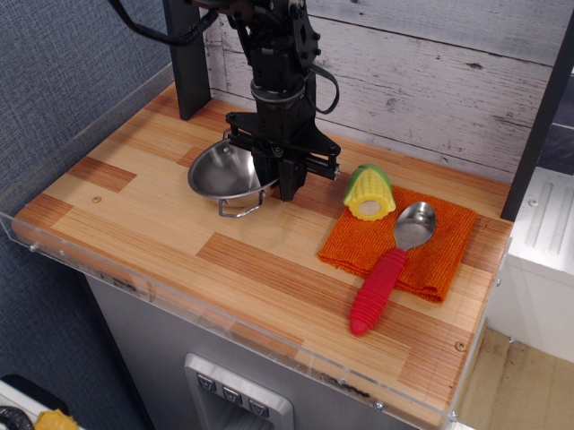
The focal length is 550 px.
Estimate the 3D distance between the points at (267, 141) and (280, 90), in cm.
5.0
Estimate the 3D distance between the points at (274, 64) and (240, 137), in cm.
9.8
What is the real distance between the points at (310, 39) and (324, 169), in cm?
10.1
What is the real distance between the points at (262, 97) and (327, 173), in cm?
8.3
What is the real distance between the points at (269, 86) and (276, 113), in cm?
2.3
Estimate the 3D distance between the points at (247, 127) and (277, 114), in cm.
4.2
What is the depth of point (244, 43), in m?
0.38
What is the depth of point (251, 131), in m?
0.44
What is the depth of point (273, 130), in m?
0.42
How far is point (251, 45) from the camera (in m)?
0.38
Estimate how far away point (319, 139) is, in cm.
42.6
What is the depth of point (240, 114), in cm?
45.4
